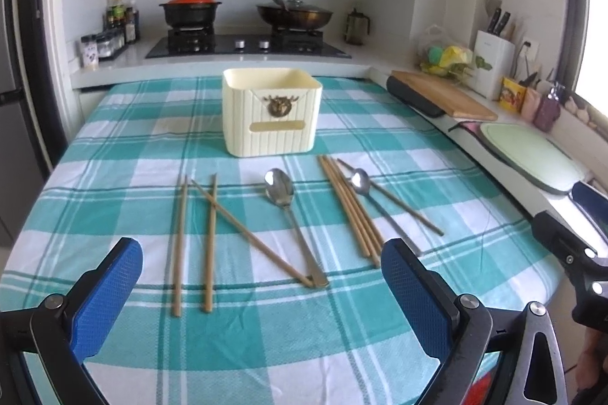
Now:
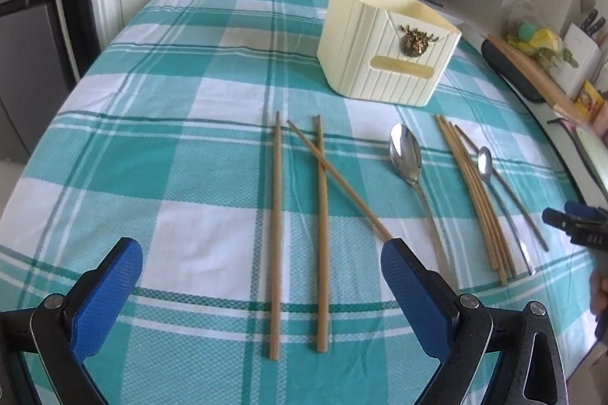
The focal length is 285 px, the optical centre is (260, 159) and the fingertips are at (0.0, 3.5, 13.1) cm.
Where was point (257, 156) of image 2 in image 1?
[171, 204]
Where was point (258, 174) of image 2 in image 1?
[171, 215]
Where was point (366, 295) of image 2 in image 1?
[241, 279]
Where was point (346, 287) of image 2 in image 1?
[227, 274]
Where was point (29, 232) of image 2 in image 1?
[31, 260]
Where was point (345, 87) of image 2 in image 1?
[237, 151]
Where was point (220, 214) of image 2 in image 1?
[147, 239]
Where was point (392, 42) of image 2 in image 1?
[261, 110]
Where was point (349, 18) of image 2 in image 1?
[228, 100]
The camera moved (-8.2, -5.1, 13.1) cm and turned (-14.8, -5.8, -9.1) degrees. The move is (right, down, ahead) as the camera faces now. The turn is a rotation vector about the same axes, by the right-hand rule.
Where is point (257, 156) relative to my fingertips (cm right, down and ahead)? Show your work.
In image 1: (171, 204)
Lens distortion: too large to triangulate
Depth ~ 25.8 cm
Right of the camera = (x - centre x) * depth / focal length = (257 - 260) * 25.8 / 285 = -0.3 cm
Down from the camera = (y - centre y) * depth / focal length = (156 - 159) * 25.8 / 285 = -0.3 cm
Offset = (right, down, depth) - fingertips = (-0.3, -0.3, 25.8) - (0.0, 3.5, 13.1) = (-0.3, -3.8, 12.7) cm
Between the fingers? no
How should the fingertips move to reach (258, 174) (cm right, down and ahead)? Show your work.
In image 1: (171, 215)
Lens distortion: too large to triangulate
Depth ~ 24.5 cm
Right of the camera = (x - centre x) * depth / focal length = (258 - 260) * 24.5 / 285 = -0.2 cm
Down from the camera = (y - centre y) * depth / focal length = (174 - 159) * 24.5 / 285 = 1.3 cm
Offset = (right, down, depth) - fingertips = (-0.2, 1.3, 24.5) - (0.0, 3.5, 13.1) = (-0.2, -2.2, 11.4) cm
Between the fingers? no
